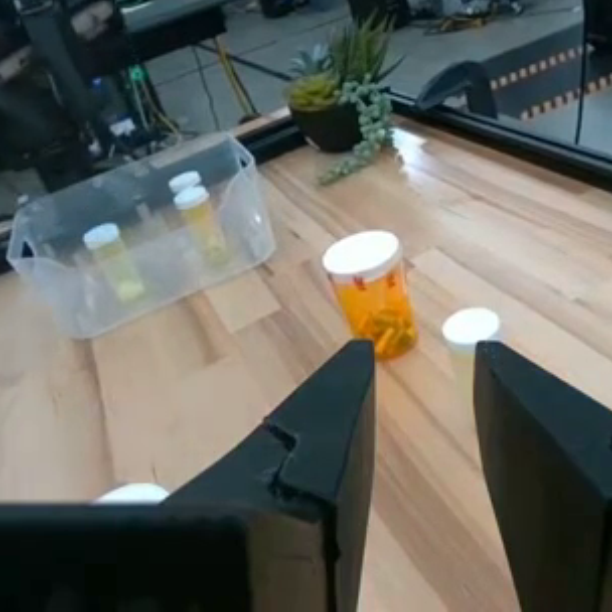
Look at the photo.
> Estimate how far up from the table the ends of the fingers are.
I'd estimate 18.1 cm.
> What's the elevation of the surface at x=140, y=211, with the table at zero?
Its height is 3.4 cm.
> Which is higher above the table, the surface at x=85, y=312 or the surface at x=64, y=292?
It's the surface at x=64, y=292.
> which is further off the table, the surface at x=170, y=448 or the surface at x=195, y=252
The surface at x=195, y=252 is higher.
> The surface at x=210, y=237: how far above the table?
It's 3.9 cm up.
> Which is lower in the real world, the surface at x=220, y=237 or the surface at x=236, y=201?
It's the surface at x=220, y=237.
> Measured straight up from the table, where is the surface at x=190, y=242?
Its height is 4.2 cm.
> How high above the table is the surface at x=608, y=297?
Its height is 0.0 cm.
